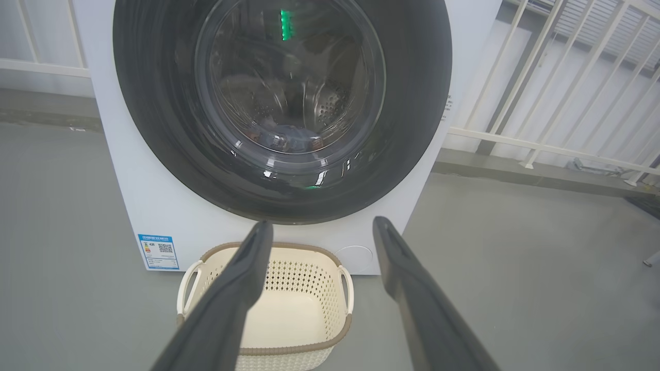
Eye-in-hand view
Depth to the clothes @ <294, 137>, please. 47.1 cm
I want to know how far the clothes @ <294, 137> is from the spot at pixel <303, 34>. 17.1 cm
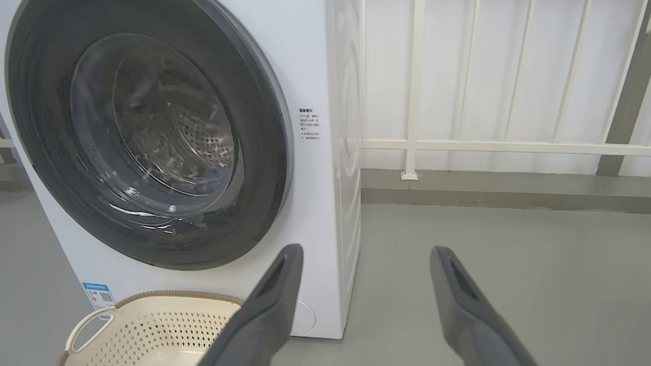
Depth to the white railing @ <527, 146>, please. 115.8 cm
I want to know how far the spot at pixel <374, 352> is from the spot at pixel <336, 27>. 58.3 cm
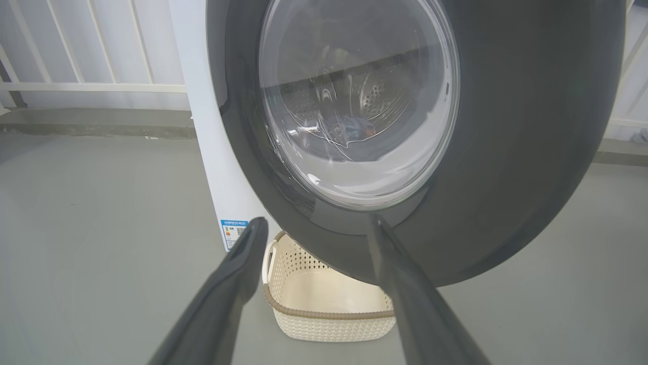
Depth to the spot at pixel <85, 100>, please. 106.8 cm
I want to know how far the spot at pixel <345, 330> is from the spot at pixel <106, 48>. 128.3 cm
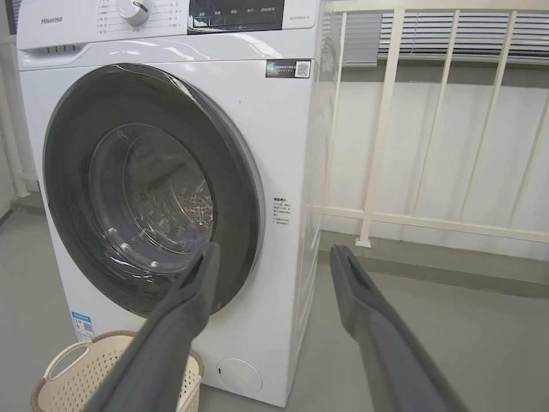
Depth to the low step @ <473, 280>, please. 105.4 cm
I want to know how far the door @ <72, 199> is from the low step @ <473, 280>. 129.8 cm
